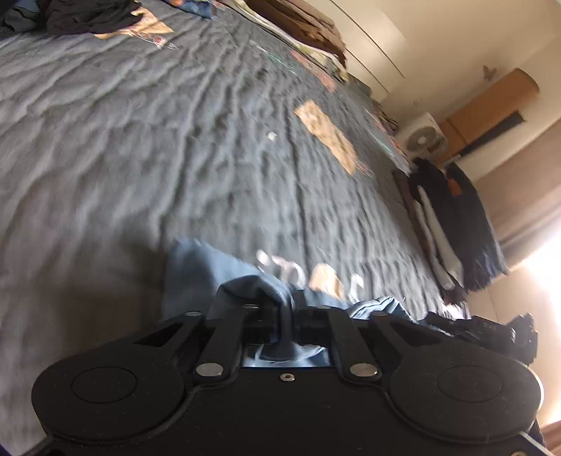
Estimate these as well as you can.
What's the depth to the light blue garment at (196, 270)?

16.9 cm

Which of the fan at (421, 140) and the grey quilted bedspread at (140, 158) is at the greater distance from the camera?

the fan

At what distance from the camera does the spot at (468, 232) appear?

57.8 cm

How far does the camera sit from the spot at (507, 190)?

120.1 cm

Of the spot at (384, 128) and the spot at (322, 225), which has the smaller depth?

the spot at (322, 225)

